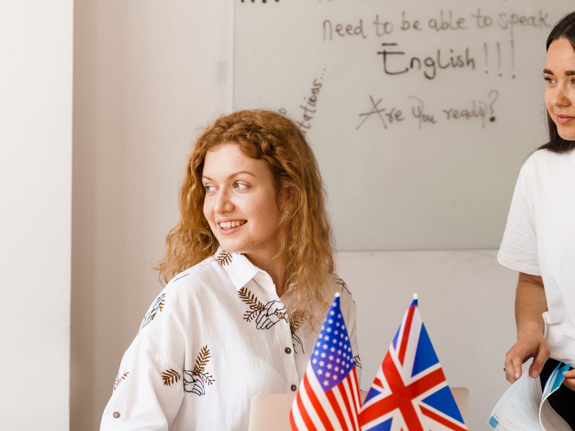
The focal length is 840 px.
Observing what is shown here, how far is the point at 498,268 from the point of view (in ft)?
8.53

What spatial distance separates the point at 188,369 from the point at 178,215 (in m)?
0.96

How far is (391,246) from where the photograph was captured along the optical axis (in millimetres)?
2507

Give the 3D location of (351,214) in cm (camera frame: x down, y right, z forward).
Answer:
(0, 19, 247)

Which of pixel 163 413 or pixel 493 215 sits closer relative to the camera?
pixel 163 413

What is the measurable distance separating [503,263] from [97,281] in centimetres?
108

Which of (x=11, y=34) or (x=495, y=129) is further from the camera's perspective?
(x=495, y=129)

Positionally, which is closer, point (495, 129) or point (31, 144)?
point (31, 144)

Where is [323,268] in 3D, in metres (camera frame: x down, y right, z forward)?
(0.10, 0.07, 1.56)

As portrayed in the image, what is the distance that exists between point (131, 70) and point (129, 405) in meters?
1.18

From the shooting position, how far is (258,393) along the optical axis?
1419mm

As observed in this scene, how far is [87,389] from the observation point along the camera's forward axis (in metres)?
2.30

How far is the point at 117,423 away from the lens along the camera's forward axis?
134 cm

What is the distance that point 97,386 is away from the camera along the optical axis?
2308 millimetres

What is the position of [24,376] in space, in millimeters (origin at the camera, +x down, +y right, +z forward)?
(393, -640, 2085)

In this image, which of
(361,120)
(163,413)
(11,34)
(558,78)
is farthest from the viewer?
(361,120)

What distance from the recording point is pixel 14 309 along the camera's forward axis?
6.81ft

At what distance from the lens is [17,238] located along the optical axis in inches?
81.3

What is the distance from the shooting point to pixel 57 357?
210 cm

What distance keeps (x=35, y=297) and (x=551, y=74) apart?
1313 mm

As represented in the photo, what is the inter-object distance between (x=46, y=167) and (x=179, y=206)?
497 mm

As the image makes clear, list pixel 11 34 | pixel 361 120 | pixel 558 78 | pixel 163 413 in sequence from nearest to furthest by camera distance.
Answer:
pixel 163 413
pixel 558 78
pixel 11 34
pixel 361 120

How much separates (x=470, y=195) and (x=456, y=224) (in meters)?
0.10
